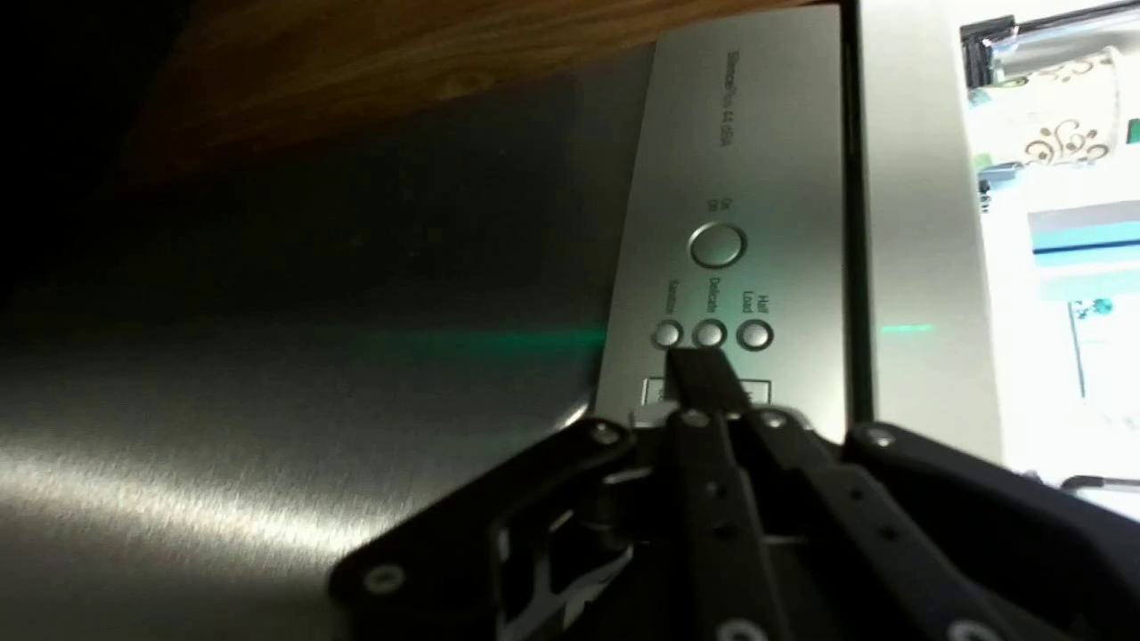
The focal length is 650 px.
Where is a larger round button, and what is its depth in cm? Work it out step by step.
Location: (718, 239)
Edge pixels: (690, 245), (744, 245)
Apparent size = 744 - 690 = 54 px
Real size ≈ 2.2 cm
Distance from the camera = focal length × real size / apparent size = 650 × 2.2 / 54 = 26.5 cm
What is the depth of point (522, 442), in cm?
27.5
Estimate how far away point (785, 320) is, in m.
0.247
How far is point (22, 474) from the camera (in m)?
0.449
